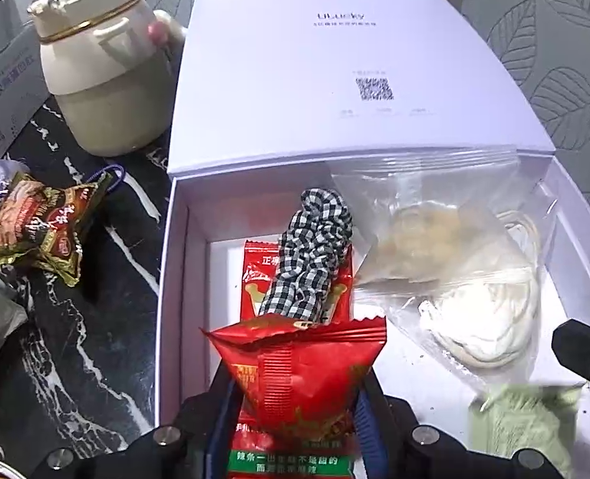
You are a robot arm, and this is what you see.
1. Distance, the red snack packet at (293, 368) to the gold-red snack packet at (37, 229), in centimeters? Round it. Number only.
19
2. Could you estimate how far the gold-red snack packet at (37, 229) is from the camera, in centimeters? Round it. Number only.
18
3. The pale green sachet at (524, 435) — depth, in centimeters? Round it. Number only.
13
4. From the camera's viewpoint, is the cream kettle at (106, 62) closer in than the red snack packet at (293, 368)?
no
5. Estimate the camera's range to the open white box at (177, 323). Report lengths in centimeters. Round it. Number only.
14
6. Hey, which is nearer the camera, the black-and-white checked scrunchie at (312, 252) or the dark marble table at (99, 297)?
black-and-white checked scrunchie
